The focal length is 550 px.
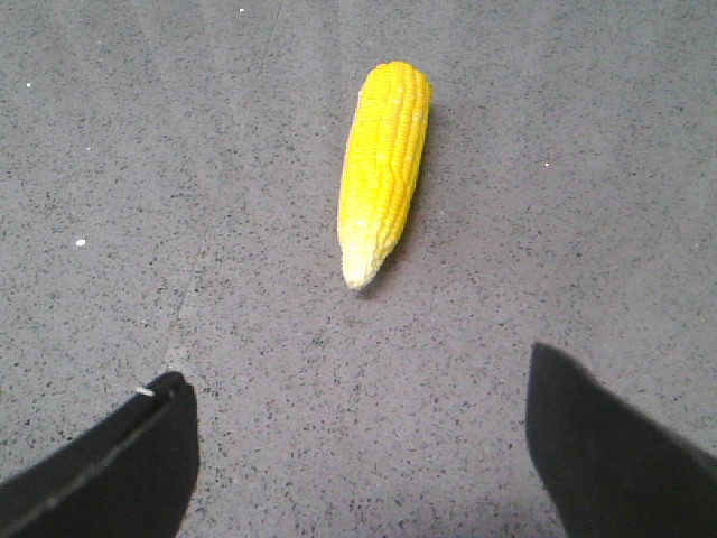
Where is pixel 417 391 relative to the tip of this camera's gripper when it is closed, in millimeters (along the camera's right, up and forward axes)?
(30, -39, 174)

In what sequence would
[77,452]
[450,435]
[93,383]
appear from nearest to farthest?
[77,452]
[450,435]
[93,383]

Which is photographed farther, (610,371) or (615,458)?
(610,371)

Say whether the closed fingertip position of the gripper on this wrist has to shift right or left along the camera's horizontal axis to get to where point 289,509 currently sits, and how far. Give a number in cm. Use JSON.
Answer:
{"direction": "left", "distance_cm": 3.3}

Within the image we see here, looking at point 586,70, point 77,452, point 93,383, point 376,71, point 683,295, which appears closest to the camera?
point 77,452

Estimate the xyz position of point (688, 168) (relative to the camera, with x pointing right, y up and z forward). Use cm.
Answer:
(23.0, 6.0, 38.5)

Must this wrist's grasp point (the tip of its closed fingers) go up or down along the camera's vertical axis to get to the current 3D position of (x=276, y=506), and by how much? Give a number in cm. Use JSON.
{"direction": "down", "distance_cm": 8.4}

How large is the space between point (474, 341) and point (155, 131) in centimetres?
28.7

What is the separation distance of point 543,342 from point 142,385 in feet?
0.718

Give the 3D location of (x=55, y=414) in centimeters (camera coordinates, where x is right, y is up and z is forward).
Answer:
(-15.5, -8.2, 28.9)

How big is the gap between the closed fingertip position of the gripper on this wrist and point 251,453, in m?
0.178

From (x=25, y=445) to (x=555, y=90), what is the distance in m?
0.429

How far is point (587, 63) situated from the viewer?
0.464 meters

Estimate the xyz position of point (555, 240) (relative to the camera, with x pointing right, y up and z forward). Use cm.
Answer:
(12.6, 1.0, 35.0)

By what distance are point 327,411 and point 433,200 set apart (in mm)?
162

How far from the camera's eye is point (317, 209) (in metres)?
0.372

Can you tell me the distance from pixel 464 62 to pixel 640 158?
164 mm

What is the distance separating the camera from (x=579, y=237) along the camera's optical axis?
0.350m

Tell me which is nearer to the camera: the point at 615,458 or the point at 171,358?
the point at 615,458

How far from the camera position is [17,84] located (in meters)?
0.467

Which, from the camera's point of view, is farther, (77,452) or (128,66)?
(128,66)

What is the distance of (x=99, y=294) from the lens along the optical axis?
334mm

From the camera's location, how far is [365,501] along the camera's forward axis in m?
0.258

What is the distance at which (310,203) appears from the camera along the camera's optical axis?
37.6cm

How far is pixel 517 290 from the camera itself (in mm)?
327

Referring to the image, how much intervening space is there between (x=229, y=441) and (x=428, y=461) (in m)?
0.099

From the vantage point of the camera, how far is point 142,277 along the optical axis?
1.117 feet
